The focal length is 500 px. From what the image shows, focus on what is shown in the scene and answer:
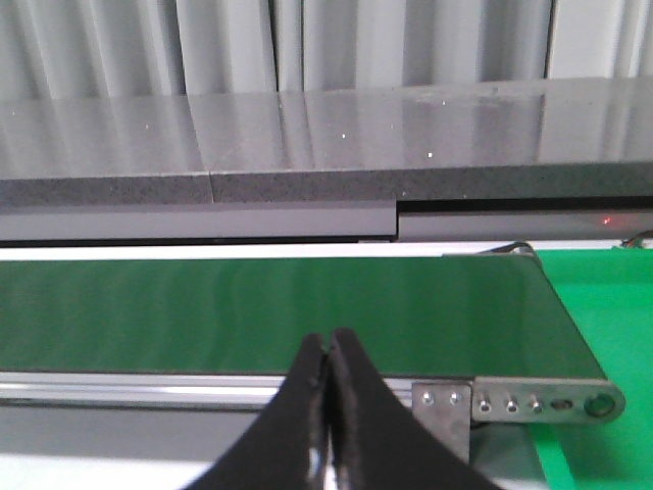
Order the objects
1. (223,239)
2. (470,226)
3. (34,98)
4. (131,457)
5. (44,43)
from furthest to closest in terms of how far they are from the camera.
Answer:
(34,98), (44,43), (223,239), (470,226), (131,457)

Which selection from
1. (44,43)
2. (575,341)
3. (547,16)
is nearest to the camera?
(575,341)

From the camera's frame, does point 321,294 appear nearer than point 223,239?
Yes

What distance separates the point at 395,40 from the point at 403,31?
0.088 ft

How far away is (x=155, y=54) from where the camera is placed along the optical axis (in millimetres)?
1151

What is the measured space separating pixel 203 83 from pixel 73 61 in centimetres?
32.2

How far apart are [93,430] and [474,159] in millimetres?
460

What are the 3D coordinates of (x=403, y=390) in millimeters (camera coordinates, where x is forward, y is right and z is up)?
(296, 47, -92)

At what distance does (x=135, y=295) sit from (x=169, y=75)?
2.958 ft

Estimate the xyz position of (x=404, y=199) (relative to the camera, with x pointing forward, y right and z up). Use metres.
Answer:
(0.581, 0.094, 0.039)

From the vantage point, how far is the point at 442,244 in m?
0.605

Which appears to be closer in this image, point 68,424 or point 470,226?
point 68,424

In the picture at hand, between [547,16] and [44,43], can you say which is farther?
[44,43]

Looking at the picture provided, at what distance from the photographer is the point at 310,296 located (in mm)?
378

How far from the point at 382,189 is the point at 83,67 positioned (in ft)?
3.231

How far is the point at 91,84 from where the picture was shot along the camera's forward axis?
1253 mm

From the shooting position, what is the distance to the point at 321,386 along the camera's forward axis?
0.289 feet

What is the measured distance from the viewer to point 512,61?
111.6 centimetres

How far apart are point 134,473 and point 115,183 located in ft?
1.232

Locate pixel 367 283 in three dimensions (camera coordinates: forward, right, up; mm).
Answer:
(389, 35, -39)

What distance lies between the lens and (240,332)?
13.46 inches

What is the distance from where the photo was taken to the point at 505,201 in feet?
1.940

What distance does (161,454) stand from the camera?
34.1cm
